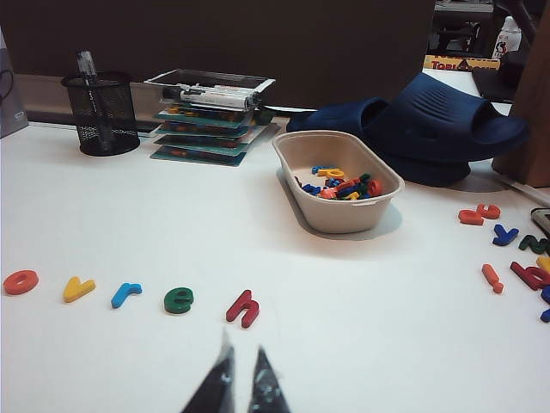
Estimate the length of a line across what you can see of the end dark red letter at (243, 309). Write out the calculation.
Real span ≈ 2.2 cm
Edges: (234, 302), (255, 319)
Span in the image = √((255 − 234)² + (319 − 302)²) = 27 px
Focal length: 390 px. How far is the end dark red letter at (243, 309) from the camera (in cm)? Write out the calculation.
Distance = focal length × real span / span in the image = 390 × 2.2 / 27 = 31.8 cm
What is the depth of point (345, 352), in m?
0.276
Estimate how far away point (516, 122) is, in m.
0.468
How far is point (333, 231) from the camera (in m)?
0.396
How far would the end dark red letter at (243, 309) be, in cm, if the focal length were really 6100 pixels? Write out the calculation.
Distance = focal length × real span / span in the image = 6100 × 2.2 / 27 = 497.0 cm
